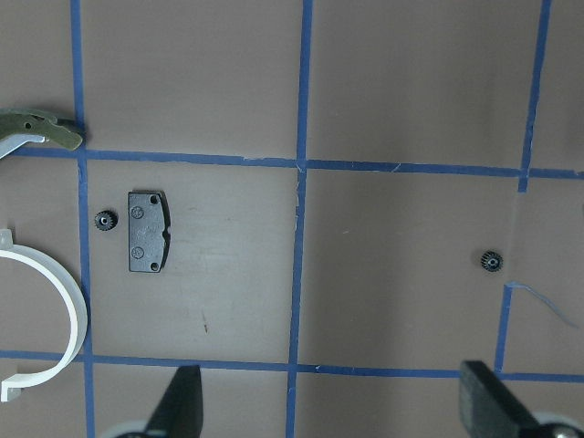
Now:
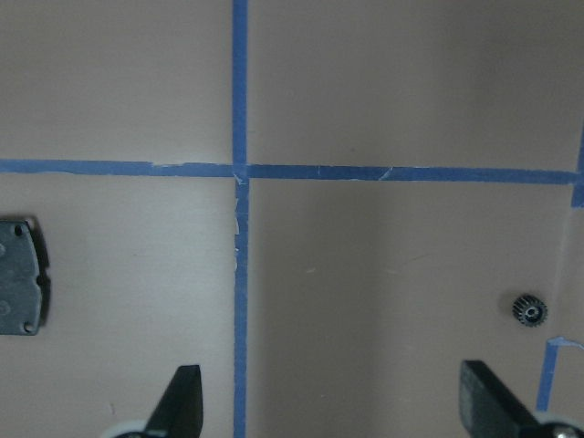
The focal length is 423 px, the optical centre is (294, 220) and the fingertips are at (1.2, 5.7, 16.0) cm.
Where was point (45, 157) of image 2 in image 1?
[173, 151]
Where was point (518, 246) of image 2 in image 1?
[483, 218]
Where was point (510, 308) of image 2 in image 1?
[479, 260]
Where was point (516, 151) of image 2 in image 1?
[481, 154]
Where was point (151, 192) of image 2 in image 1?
[241, 176]
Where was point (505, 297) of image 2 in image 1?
[476, 252]
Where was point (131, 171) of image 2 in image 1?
[229, 162]
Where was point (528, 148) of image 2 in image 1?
[489, 153]
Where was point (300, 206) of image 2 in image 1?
[340, 188]
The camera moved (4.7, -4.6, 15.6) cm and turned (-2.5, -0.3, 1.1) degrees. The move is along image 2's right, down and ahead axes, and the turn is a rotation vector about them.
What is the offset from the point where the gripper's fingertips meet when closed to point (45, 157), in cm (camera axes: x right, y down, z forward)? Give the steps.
Match in image 1: (173, 151)
Lens distortion: small
With the camera's turn undone = (173, 151) rotated by (2.5, 0.3, -1.1) degrees = (173, 134)
Disparity in x = 173 − 45 = 128 px
Pixels from centre = 173 − 294 = -121 px
Depth = (focal length × move right − pixels from centre × move ahead) ÷ disparity = (423 × 4.7 − (-121) × 15.6) ÷ 128 = (1988.1 − (-1887.6)) ÷ 128 = 3875.7 ÷ 128 = 30.3 cm
Right of the camera = (x − centre x) × depth ÷ focal length = (45 − 294) × 30.3 ÷ 423 = -17.8 cm
Down from the camera = (y − centre y) × depth ÷ focal length = (157 − 220) × 30.3 ÷ 423 = -4.5 cm
From the fingertips = (right, down, depth) − fingertips = (-17.8, -4.5, 30.3) − (1.2, 5.7, 16.0) = (-19.0, -10.2, 14.3) cm
Would the fingertips close on that exact spot? no
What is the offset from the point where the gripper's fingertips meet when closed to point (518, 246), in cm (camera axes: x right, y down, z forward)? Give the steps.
Match in image 1: (483, 218)
Lens distortion: small
With the camera's turn undone = (483, 218) rotated by (2.5, 0.3, -1.1) degrees = (486, 196)
Disparity in y = 196 − 246 = -50 px
Pixels from centre = 196 − 220 = -24 px
Depth = (focal length × move down − pixels from centre × move ahead) ÷ disparity = (423 × (-4.6) − (-24) × 15.6) ÷ (-50) = (-1945.8 − (-374.4)) ÷ (-50) = -1571.4 ÷ (-50) = 31.4 cm
Right of the camera = (x − centre x) × depth ÷ focal length = (518 − 294) × 31.4 ÷ 423 = 16.6 cm
Down from the camera = (y − centre y) × depth ÷ focal length = (246 − 220) × 31.4 ÷ 423 = 1.9 cm
From the fingertips = (right, down, depth) − fingertips = (16.6, 1.9, 31.4) − (1.2, 5.7, 16.0) = (15.4, -3.8, 15.4) cm
Would the fingertips close on that exact spot? no
